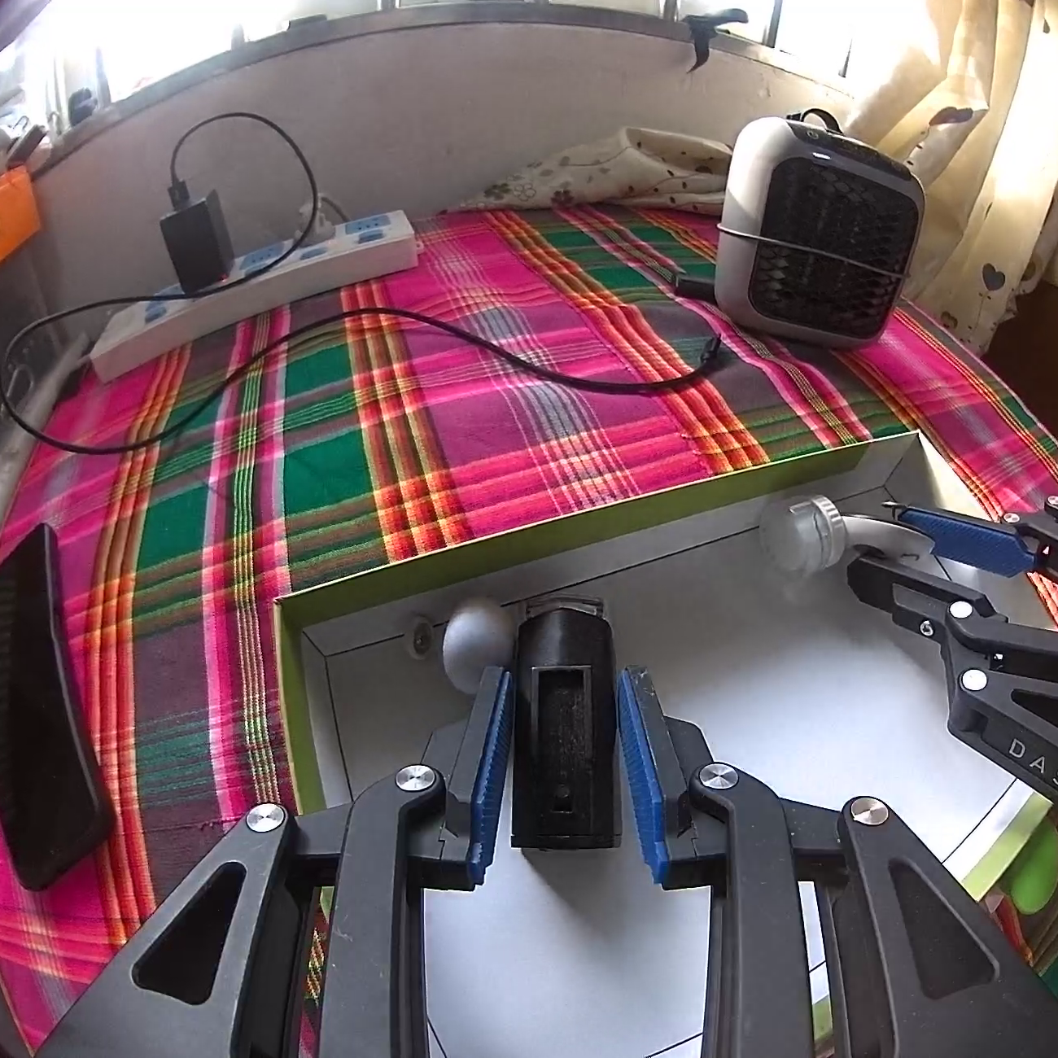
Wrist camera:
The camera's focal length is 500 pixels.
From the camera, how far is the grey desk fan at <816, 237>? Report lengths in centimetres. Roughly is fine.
~20 centimetres
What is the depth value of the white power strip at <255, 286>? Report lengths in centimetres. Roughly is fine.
~25 centimetres
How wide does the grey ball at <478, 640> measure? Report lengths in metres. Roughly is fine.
~0.02 metres
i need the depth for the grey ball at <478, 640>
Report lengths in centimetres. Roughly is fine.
~12 centimetres
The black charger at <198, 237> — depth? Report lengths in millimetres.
~211 millimetres
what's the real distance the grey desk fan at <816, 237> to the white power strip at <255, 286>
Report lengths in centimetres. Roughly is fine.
~33 centimetres
